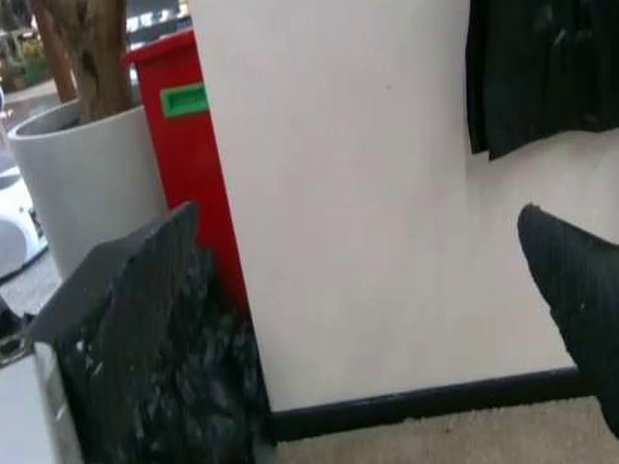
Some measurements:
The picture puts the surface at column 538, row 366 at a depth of 753 millimeters.
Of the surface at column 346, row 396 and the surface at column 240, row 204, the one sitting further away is the surface at column 346, row 396.
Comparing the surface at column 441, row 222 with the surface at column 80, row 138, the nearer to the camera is the surface at column 441, row 222.
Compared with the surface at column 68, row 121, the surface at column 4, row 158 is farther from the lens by 858 millimeters.
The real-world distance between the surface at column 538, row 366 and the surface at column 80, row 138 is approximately 951 millimeters.
